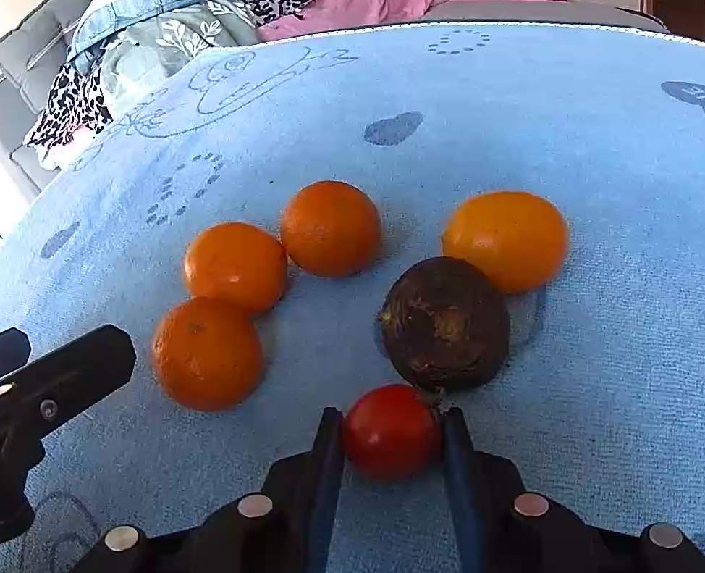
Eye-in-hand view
Q1. What's the distance from my viewpoint to the dark brown fruit located at (445, 333)? Round it.
A1. around 13cm

Q2. Checking: how far is the red tomato located at (392, 431) from my camera right now? Round it.
A2. around 11cm

Q3. From the blue towel located at (648, 286), how far is the surface at (397, 301)? Round it.
A3. around 9cm

Q4. What's the depth of the surface at (568, 285) in this frame? Round it.
A4. around 15cm

Q5. How far is the surface at (484, 185) from where the picture was taken? Round it.
A5. around 19cm

